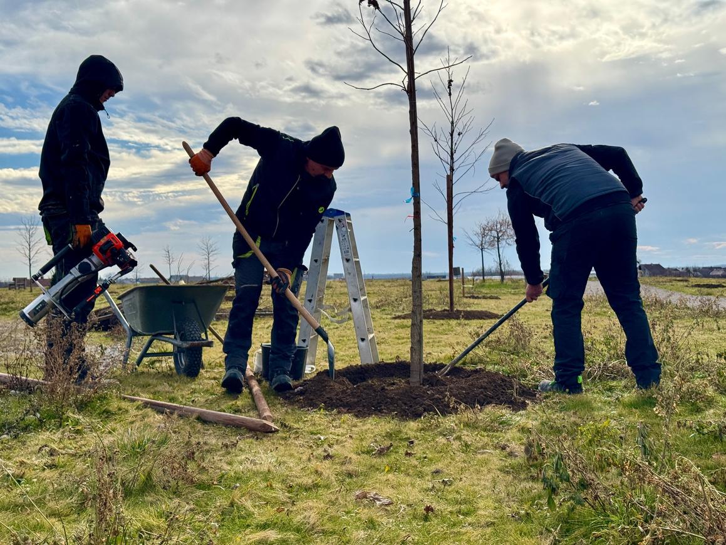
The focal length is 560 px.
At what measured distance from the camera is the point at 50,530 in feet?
7.63

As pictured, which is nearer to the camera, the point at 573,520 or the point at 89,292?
the point at 573,520

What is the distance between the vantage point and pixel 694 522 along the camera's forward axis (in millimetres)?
1891

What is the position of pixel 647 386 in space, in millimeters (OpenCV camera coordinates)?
(2249, 902, 4406)

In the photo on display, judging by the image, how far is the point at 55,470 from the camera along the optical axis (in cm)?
309

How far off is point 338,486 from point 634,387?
9.89ft

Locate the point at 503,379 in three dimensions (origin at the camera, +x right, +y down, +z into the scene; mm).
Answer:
(1299, 992, 5160)

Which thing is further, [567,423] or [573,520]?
[567,423]

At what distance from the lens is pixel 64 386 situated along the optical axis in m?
4.07

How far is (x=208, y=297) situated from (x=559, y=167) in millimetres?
3866

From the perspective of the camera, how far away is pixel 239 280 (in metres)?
5.29

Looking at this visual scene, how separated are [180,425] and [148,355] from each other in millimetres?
2705

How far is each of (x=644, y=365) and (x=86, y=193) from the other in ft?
15.8

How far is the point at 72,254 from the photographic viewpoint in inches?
194

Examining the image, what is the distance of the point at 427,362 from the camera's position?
21.8ft

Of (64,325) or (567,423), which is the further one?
(64,325)

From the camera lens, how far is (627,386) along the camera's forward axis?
15.8 ft

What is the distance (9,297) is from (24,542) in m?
21.5

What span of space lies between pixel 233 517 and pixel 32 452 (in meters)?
1.60

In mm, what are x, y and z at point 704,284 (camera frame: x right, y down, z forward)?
(18151, 633, 29625)

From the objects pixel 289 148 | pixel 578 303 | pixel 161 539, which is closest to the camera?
pixel 161 539

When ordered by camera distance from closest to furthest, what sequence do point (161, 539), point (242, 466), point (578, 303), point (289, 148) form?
point (161, 539) < point (242, 466) < point (578, 303) < point (289, 148)

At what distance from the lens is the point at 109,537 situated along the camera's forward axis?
1971 mm
